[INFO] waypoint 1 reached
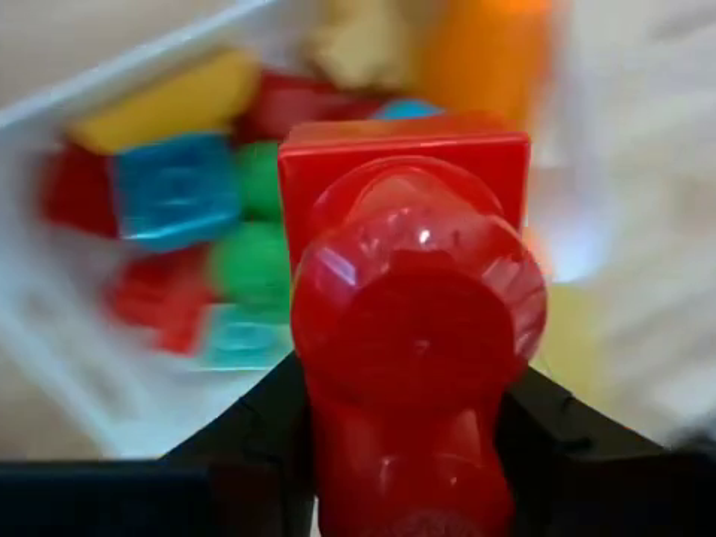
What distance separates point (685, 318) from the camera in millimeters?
381 mm.
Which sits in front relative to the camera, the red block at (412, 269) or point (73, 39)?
The red block at (412, 269).
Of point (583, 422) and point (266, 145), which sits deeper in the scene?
Point (266, 145).
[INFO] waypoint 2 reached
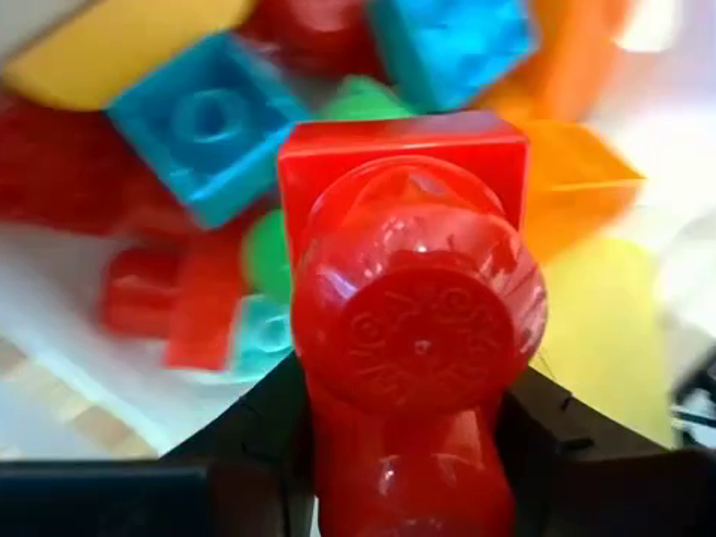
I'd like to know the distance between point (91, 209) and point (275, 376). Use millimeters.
85 mm.
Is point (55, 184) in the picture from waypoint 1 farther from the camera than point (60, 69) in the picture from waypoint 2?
Yes.
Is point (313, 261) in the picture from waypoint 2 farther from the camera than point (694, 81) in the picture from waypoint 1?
No.
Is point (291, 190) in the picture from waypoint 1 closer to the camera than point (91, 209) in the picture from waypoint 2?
Yes.
